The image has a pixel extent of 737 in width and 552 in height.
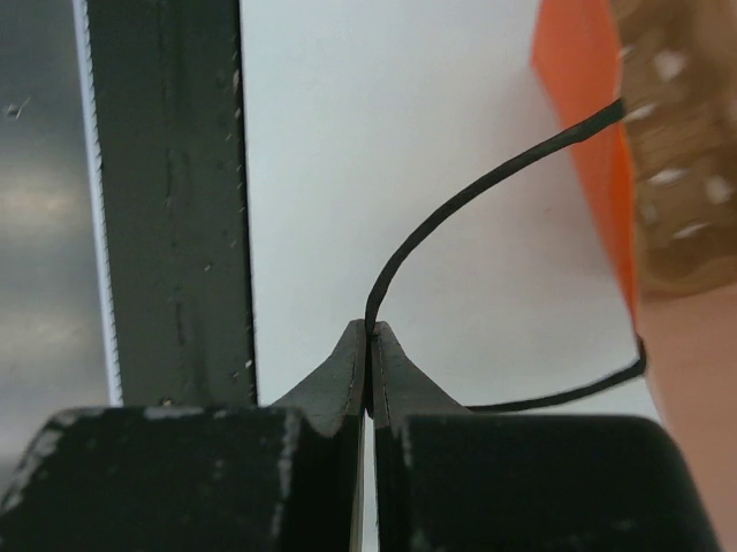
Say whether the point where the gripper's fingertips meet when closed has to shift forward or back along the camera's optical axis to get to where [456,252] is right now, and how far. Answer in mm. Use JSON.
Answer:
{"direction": "forward", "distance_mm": 225}

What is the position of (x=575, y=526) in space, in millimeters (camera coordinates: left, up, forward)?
(-13, -16, 29)

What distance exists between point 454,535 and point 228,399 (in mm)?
399

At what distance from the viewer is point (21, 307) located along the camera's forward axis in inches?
15.33

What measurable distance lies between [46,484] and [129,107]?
1.332 feet

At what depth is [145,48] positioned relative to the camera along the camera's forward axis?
1.170 feet

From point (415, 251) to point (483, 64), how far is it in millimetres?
157

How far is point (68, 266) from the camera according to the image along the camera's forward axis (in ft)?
1.257

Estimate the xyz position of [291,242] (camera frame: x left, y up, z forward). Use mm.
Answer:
(68, 31, 378)

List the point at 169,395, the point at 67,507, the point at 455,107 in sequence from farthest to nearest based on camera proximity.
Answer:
the point at 169,395, the point at 455,107, the point at 67,507

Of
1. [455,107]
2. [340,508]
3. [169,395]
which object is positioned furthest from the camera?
[169,395]

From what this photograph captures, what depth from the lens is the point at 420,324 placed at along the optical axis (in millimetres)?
384

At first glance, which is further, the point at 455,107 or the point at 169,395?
the point at 169,395

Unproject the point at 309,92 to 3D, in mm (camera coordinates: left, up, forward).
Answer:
(52, 150, 361)

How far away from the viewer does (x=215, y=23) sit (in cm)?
35.4

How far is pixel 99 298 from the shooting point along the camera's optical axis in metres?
0.386

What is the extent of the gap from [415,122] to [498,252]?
0.413 ft

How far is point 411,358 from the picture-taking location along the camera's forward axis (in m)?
0.389

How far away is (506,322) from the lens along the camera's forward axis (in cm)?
38.1

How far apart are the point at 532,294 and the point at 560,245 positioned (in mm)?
47

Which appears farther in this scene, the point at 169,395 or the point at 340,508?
the point at 169,395

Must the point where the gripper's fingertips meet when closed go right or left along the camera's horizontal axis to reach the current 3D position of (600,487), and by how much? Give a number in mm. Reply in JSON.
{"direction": "right", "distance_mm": 17}

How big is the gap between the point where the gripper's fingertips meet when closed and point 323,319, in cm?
24.1

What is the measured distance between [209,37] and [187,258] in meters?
0.179

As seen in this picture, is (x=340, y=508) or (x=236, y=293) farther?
(x=236, y=293)

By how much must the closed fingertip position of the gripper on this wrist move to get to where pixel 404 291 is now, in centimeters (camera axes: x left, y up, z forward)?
(-2.7, 0.6, 23.1)

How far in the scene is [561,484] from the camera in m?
0.031
